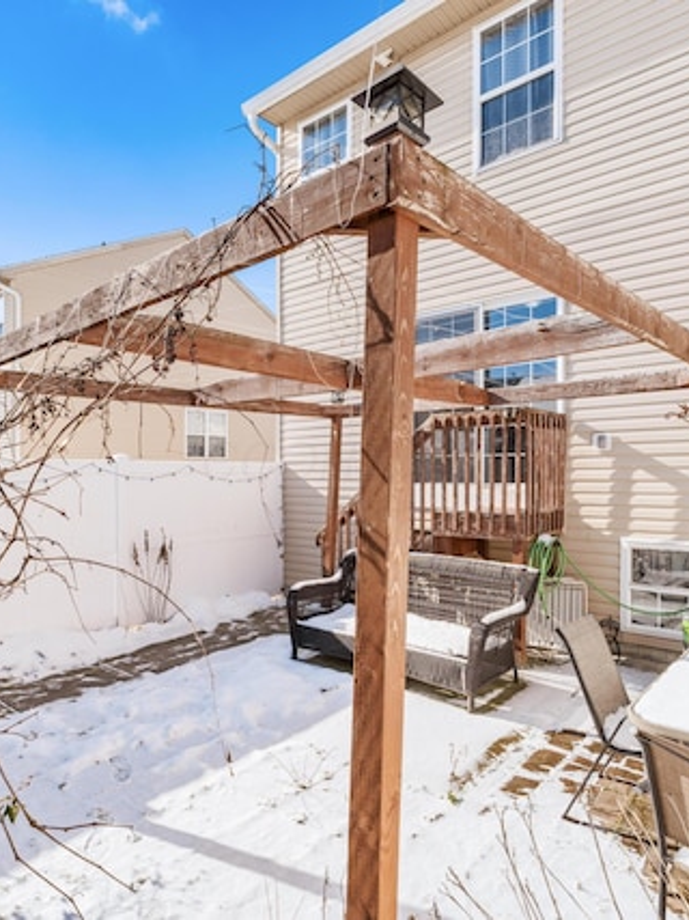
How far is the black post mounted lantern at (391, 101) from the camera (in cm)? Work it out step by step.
Edge pixels: (351, 102), (443, 102)
True size ≈ 24.3 cm
Apparent size = 443 − 351 = 92 px
Focal length ≈ 590 px
Depth = focal length × true size ÷ apparent size = 590 × 24.3 ÷ 92 = 155.8 cm
